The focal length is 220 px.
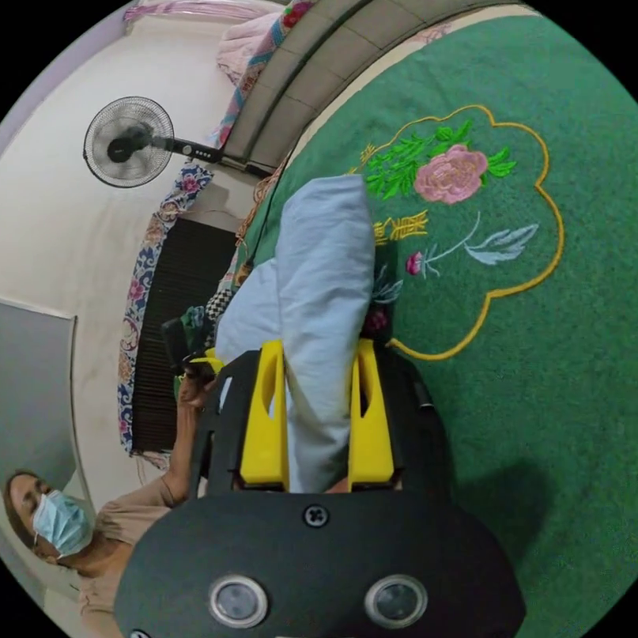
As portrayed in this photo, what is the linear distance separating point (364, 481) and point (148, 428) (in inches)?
69.30

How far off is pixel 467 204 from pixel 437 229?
33 millimetres

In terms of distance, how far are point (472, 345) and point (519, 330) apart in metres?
0.03

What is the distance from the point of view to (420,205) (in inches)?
7.18

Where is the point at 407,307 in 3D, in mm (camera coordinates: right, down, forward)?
(72, -10, 175)

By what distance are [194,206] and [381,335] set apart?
1.68m

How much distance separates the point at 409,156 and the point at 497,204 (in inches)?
5.31

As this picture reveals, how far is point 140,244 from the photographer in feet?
3.87

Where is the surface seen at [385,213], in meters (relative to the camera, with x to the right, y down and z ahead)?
(0.071, -0.116, 0.224)

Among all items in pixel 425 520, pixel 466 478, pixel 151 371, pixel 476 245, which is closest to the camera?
pixel 425 520

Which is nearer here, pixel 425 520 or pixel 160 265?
pixel 425 520

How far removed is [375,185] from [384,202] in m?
0.04

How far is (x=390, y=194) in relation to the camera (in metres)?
0.22

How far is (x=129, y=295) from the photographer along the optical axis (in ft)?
3.63

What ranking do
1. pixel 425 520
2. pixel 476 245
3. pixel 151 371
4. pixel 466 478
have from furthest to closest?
1. pixel 151 371
2. pixel 476 245
3. pixel 466 478
4. pixel 425 520

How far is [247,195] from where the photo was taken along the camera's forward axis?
1556 millimetres

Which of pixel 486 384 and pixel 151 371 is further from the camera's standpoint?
pixel 151 371

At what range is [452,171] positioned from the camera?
0.15m

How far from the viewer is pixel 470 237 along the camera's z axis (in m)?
0.13

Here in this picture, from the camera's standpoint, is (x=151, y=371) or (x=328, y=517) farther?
(x=151, y=371)

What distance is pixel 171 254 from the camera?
1.23 m

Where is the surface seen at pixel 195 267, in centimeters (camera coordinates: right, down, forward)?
(-79.3, -34.9, 130.9)

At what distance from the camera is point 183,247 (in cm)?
126.7
